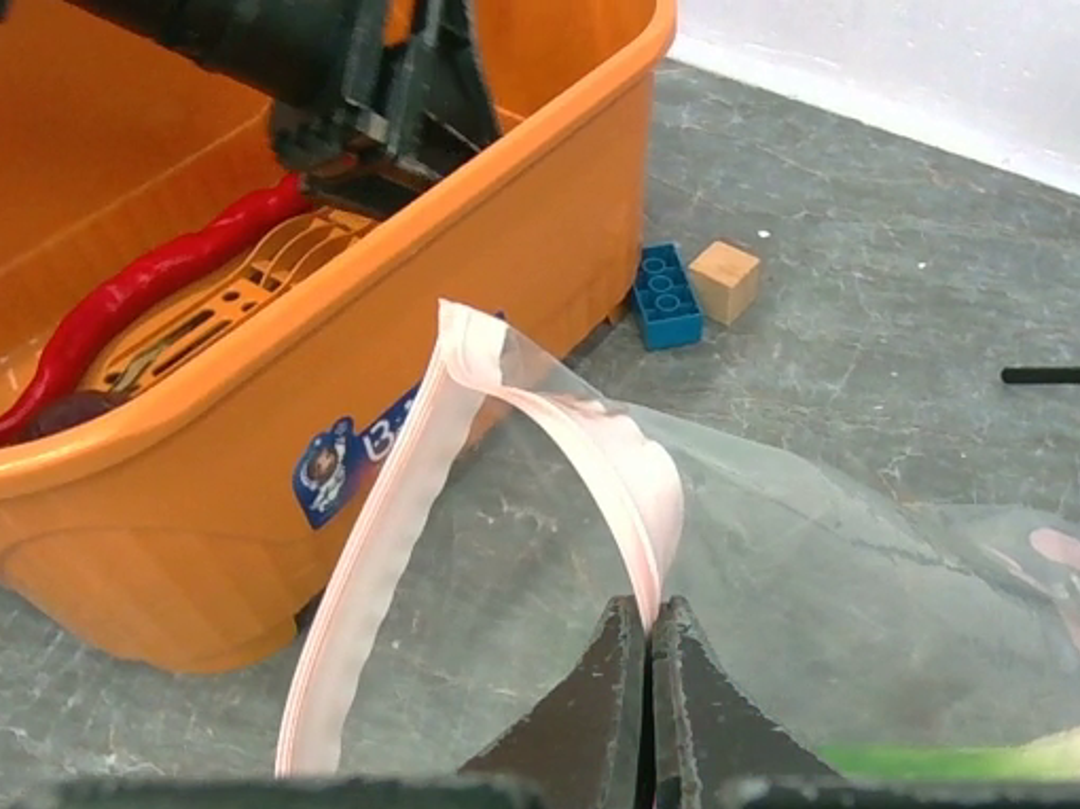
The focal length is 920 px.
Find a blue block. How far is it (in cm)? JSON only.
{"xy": [668, 306], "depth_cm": 49.9}
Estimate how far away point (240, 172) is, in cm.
53.0
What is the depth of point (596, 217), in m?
0.427
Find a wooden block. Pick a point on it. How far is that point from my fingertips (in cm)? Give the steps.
Where the fingertips would meet: at (650, 614), depth: about 15.0 cm
Wooden block: at (723, 270), depth: about 50.0 cm
Ahead = object depth - fingertip depth = 50.0 - 15.0 = 35.0 cm
Right of the fingertips: about 3.6 cm
Down from the fingertips: about -14.9 cm
Straight-line distance = sqrt(ahead^2 + right^2 + down^2) = sqrt(35.0^2 + 3.6^2 + (-14.9)^2) = 38.2 cm
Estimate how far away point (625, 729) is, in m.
0.092
